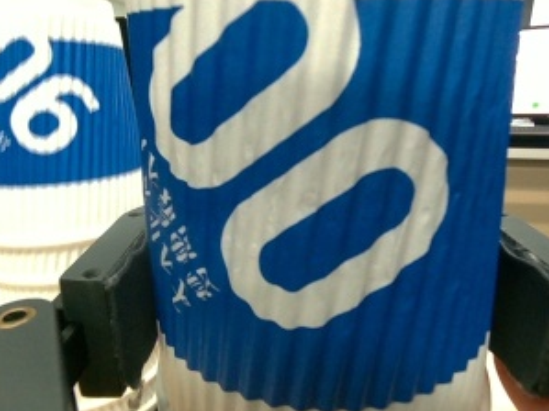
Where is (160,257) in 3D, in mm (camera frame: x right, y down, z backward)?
(-18, 8, -64)

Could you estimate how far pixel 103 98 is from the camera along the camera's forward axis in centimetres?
15.7

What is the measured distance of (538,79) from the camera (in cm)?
161.1

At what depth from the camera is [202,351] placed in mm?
63

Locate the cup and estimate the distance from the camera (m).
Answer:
(324, 197), 0.050 m

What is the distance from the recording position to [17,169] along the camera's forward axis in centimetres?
14.6

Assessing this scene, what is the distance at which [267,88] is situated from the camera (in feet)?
0.16

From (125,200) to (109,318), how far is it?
10.9 centimetres

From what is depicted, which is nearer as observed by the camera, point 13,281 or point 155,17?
point 155,17

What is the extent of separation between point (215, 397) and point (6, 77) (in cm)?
13.7

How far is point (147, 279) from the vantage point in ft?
0.25

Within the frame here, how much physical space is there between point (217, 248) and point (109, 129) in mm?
124

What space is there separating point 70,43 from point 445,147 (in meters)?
0.15

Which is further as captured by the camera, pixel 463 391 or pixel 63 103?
pixel 63 103

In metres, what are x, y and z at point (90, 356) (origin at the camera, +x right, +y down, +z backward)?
(-0.031, 0.026, -0.068)

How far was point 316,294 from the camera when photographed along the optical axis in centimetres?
5.4

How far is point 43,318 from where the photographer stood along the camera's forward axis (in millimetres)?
63
